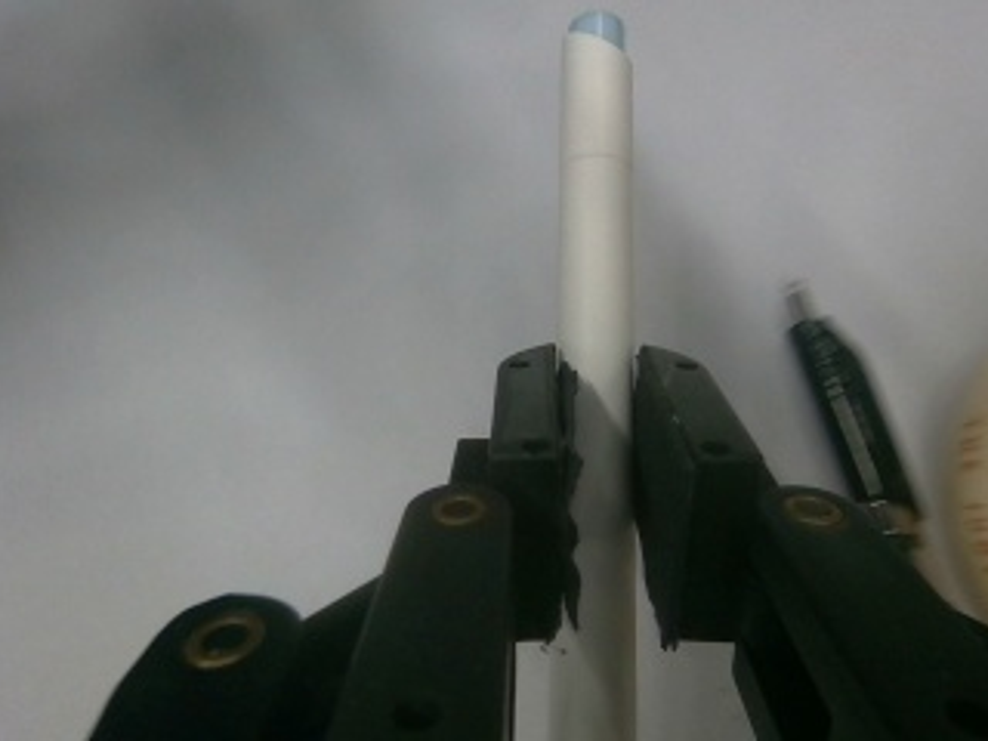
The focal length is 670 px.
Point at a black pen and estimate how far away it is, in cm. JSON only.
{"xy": [859, 439], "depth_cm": 14.8}
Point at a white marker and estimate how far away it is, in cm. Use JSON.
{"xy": [591, 693], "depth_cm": 8.0}
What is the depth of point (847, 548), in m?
0.06
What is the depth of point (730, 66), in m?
0.20
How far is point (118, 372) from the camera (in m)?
0.17
